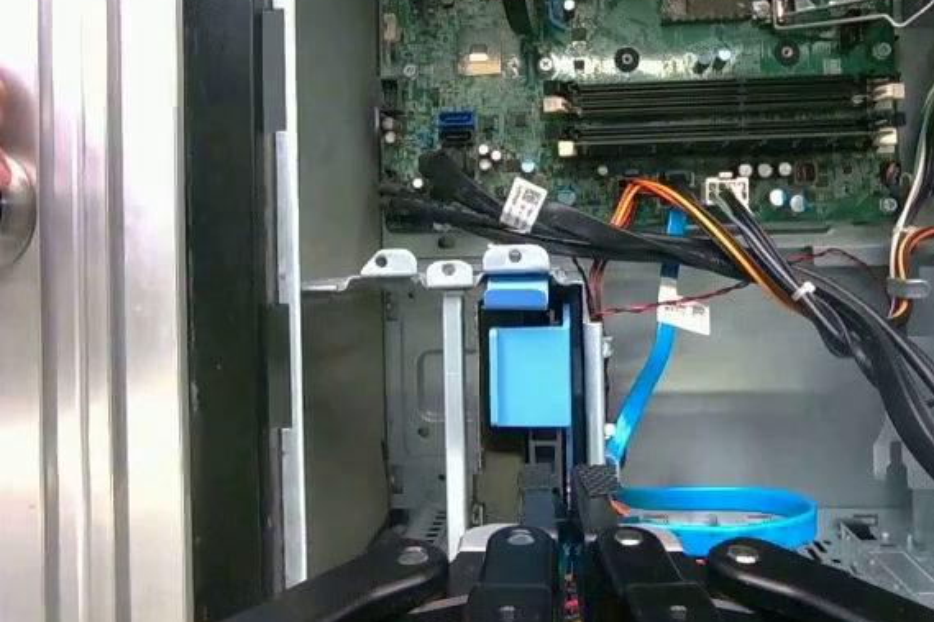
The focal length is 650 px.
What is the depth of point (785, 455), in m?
0.32
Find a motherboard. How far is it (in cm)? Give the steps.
Location: (585, 41)
Opposite edges: (383, 36), (893, 36)
Size in pixels = 893 − 383 = 510 px
Real size ≈ 24.0 cm
Distance = focal length × real size / size in pixels = 650 × 24.0 / 510 = 30.6 cm
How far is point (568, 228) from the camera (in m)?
0.24
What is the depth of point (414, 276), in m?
0.18
